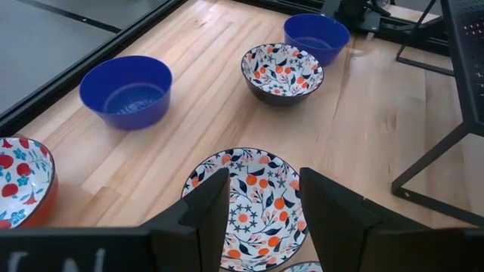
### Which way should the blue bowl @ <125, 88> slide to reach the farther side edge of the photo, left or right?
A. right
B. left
A. right

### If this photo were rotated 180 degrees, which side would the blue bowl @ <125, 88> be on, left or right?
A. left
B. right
B. right

